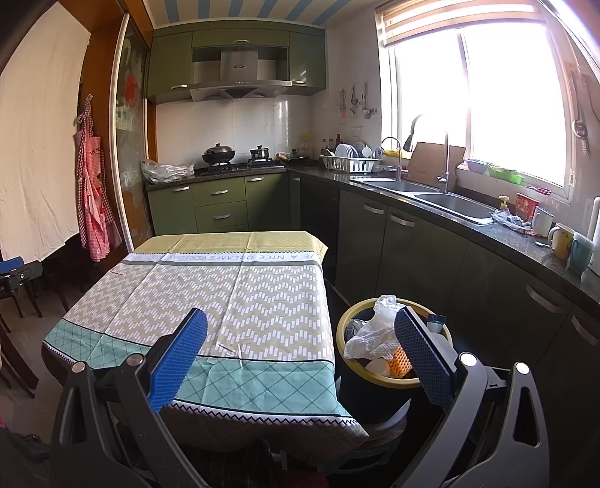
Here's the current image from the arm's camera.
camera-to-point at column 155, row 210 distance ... 170.2 centimeters
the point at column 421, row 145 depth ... 119.3 centimeters
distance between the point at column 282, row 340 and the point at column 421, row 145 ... 140.9 centimeters
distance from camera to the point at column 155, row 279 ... 47.9 centimeters
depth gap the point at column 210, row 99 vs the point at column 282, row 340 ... 158.0 centimeters
